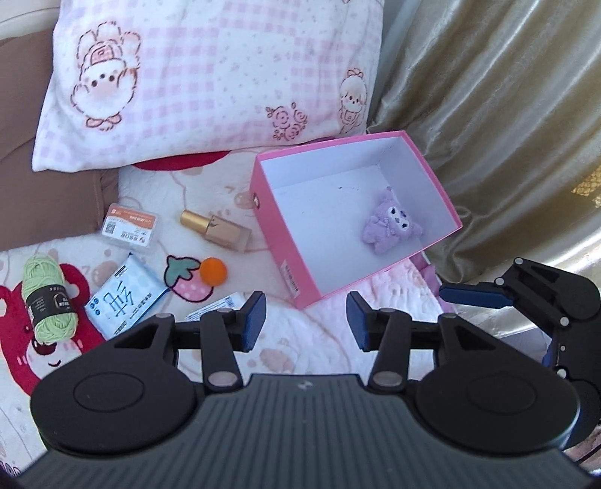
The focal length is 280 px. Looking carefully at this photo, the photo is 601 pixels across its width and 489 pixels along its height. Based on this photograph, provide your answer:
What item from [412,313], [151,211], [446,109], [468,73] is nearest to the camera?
[151,211]

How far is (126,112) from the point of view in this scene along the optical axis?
0.968ft

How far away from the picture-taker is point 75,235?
33.9cm

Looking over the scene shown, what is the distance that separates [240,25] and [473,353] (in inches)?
18.71

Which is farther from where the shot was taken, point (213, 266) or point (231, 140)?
point (231, 140)

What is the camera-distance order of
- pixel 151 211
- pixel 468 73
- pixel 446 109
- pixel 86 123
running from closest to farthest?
pixel 86 123
pixel 151 211
pixel 468 73
pixel 446 109

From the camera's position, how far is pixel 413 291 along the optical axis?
467mm

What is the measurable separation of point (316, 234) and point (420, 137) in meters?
0.471

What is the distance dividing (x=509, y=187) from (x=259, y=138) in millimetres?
615

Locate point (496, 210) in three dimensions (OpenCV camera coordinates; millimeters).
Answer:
(523, -58, 629)

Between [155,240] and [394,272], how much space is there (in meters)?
0.402

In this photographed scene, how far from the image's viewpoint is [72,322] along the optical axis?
273mm

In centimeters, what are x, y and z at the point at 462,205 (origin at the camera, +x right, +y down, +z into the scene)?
(46.6, -7.8, 72.8)

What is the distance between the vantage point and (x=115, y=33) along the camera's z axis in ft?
0.743

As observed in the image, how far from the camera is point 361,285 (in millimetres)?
454

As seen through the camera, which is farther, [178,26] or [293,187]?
[293,187]

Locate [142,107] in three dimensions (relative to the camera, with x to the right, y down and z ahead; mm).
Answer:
(-219, -169, 310)

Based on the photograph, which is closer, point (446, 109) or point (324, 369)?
point (324, 369)

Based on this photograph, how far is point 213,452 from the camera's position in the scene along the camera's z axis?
0.038m

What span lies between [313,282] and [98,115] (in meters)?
0.350

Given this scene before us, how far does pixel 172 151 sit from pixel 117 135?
104mm

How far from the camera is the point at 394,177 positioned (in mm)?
535

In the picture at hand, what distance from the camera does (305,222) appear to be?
0.469 m
